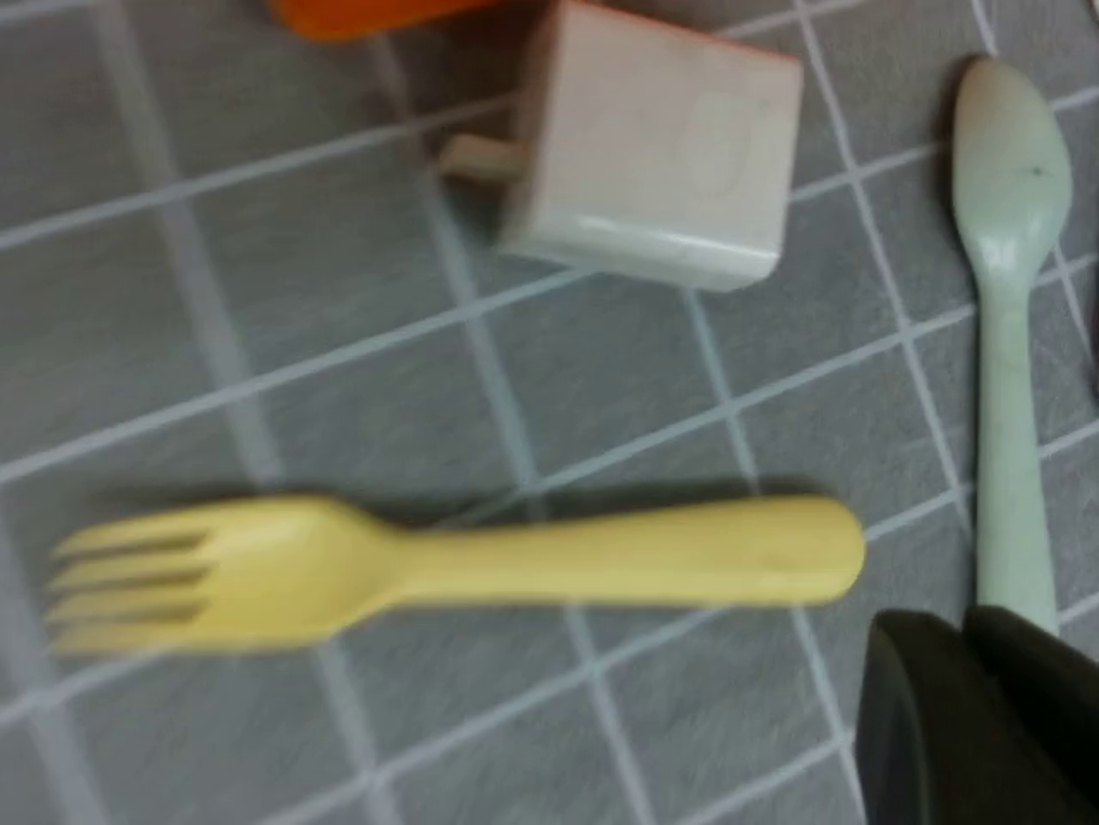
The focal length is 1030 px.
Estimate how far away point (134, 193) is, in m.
0.215
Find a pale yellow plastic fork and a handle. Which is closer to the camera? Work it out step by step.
Pale yellow plastic fork: at (253, 574), depth ≈ 20.9 cm
Handle: at (758, 550), depth ≈ 23.9 cm
Comparison: 20.9 < 23.9
Answer: pale yellow plastic fork
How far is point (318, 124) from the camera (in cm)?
22.7
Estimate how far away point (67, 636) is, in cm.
20.4
